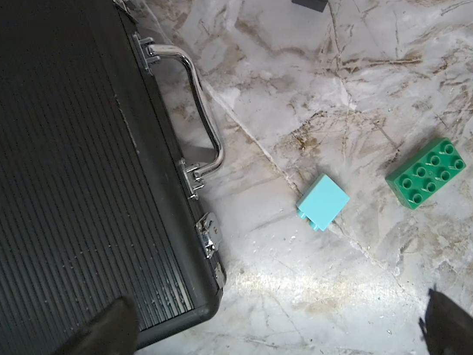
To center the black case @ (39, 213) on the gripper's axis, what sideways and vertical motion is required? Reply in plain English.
To center the black case @ (39, 213) on the tool axis, the gripper moves 16.9 cm left and 4.5 cm down.
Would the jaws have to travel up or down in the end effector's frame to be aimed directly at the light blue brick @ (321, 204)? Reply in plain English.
In the end effector's frame, pointing straight at the light blue brick @ (321, 204) requires the gripper to move down.
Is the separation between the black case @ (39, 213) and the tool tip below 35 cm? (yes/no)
yes
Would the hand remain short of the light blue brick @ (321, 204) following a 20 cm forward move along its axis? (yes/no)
no
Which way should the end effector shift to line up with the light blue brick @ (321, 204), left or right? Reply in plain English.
To grasp the light blue brick @ (321, 204), the jaws have to slide right.
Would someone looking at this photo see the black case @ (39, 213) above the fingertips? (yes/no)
Yes.
